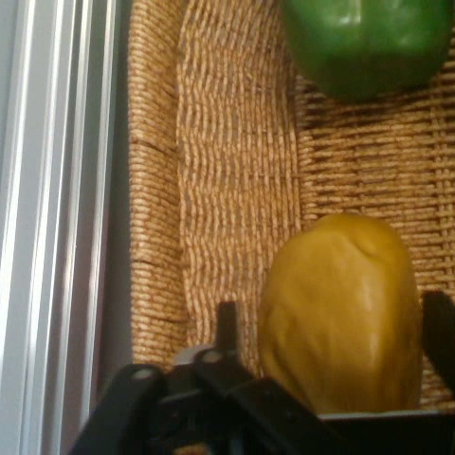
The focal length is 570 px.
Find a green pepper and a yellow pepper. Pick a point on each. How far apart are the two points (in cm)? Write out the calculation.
Green pepper: pixel (367, 40), depth ≈ 20.2 cm
Yellow pepper: pixel (341, 307), depth ≈ 18.7 cm
Offset in the image plane ≈ 9.3 cm
Depth offset = 20.2 − 18.7 = 1.5 cm
Straight-line distance = √(offset in the image plane² + depth offset²) = √(9.3² + 1.5²) = 9.4 cm
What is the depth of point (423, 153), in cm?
23.5
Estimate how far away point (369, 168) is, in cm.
24.5
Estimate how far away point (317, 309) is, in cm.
19.1
